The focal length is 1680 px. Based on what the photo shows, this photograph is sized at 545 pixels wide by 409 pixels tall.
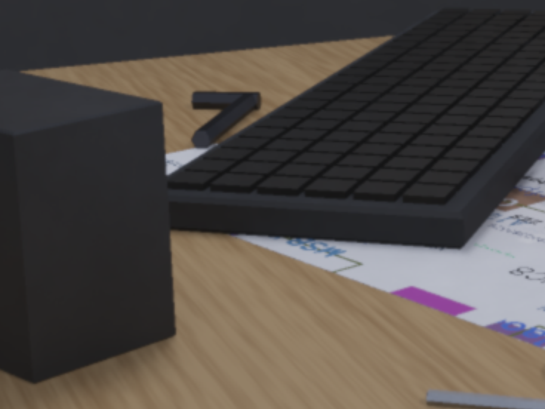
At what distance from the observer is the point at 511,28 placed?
95.3 cm

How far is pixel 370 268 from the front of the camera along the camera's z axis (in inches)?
23.09

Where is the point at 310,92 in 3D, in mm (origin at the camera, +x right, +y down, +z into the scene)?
(18, -53, 794)

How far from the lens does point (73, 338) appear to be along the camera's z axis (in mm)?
503

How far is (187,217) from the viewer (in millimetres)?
637

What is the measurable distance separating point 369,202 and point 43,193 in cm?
16.5

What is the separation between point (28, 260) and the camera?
0.487 meters

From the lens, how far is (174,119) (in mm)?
829

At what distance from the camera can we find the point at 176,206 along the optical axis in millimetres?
637

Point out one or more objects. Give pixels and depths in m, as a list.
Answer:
- box [22,220]: 0.483 m
- keyboard [405,134]: 0.709 m

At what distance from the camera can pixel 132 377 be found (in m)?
0.499

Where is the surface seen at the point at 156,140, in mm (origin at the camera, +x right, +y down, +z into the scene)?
(-35, -19, 511)
